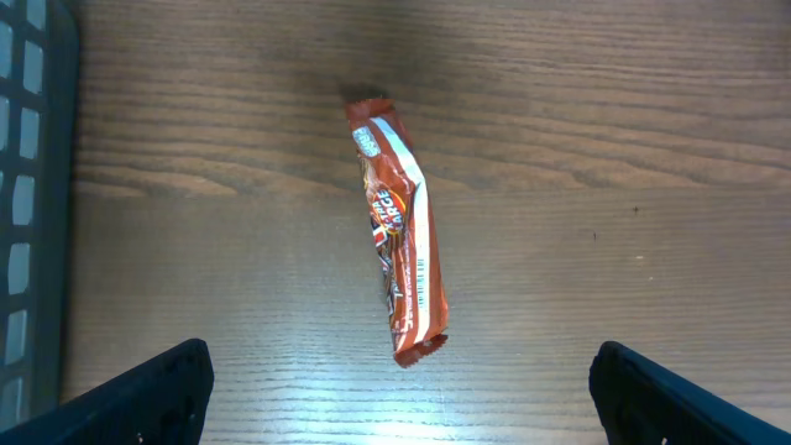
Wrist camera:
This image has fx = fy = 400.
The straight-line distance between the gripper tips and the slim orange-red snack wrapper seen at (393, 179) is one hundred seventy-four millimetres.
